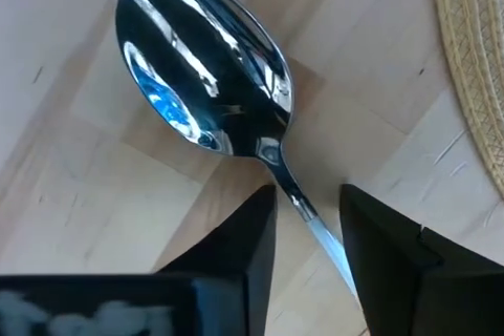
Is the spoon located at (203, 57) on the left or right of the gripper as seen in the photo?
left
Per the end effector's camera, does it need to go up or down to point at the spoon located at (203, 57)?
up
